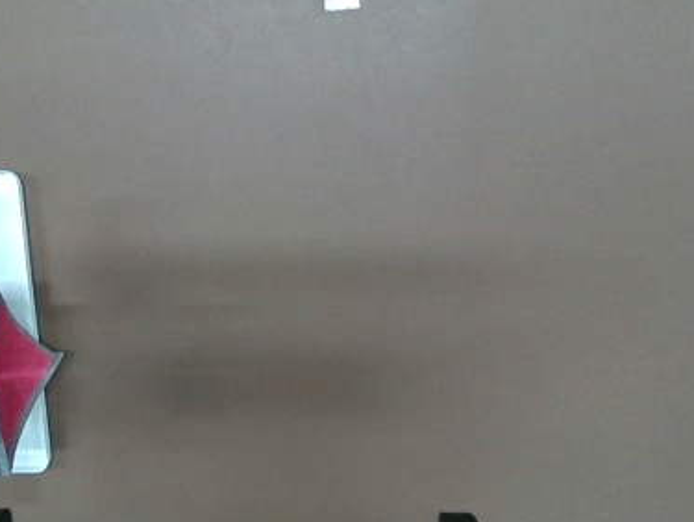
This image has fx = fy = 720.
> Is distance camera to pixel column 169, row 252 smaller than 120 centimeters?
Yes.
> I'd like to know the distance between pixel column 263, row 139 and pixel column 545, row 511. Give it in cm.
37.0
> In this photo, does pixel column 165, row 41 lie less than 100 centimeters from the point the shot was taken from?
Yes.
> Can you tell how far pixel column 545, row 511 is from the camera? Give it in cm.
59.3
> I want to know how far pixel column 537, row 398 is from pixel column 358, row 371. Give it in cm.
14.1
